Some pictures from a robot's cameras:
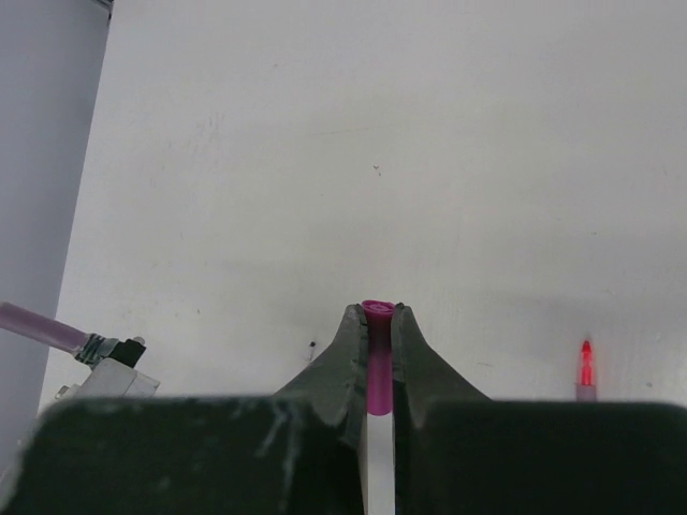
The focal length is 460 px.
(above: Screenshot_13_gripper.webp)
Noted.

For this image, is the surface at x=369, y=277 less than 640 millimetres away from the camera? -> yes
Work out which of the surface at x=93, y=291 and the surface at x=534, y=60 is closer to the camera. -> the surface at x=534, y=60
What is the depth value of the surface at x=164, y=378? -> 491 millimetres
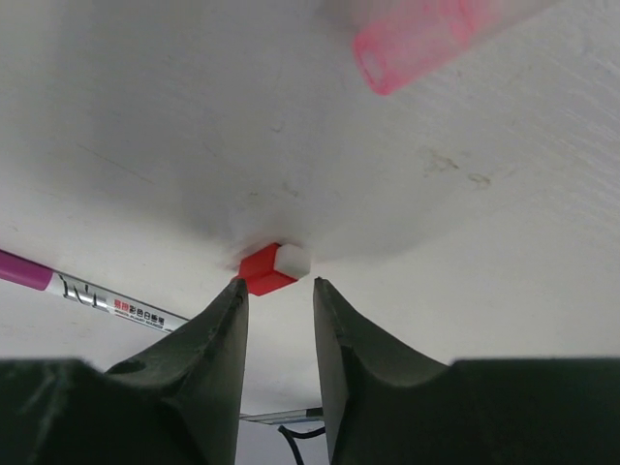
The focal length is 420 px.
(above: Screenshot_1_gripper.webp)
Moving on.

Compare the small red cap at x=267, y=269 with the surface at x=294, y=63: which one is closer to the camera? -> the surface at x=294, y=63
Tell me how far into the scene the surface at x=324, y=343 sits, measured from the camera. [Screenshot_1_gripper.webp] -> 112 millimetres
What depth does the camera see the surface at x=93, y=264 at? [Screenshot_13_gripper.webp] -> 610 millimetres
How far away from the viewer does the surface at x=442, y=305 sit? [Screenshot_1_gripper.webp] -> 186 millimetres
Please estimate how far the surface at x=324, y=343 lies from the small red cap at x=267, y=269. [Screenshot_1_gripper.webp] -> 46 millimetres
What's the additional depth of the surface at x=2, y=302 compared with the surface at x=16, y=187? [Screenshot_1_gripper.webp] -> 114 millimetres
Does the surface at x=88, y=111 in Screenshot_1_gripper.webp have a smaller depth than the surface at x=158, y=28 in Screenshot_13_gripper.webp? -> yes
